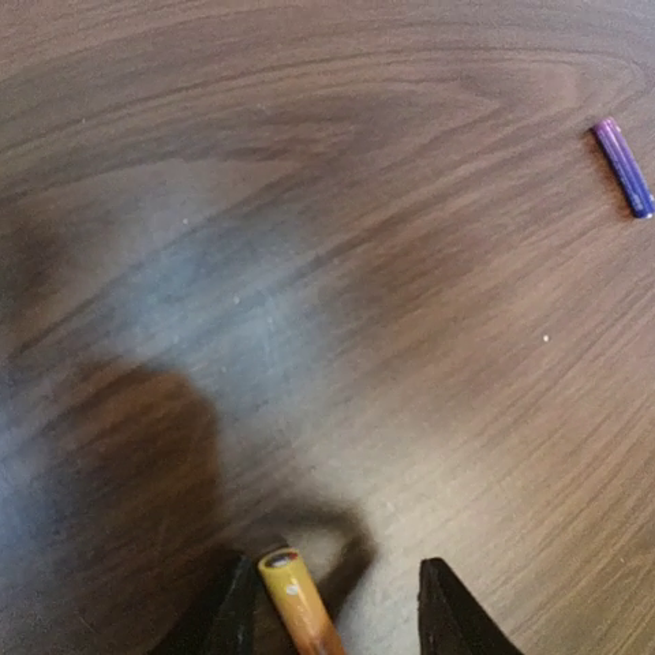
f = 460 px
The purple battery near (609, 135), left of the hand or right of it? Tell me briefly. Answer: Right.
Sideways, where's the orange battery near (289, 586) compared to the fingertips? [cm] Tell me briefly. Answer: Around 1.0 centimeters to the left.
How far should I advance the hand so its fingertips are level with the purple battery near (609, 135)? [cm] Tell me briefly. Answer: That'd be 10.9 centimeters.
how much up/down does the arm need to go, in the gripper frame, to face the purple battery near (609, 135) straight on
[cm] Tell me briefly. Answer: Offset is 10.0 centimeters up.
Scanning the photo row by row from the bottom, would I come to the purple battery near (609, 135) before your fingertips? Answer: No.
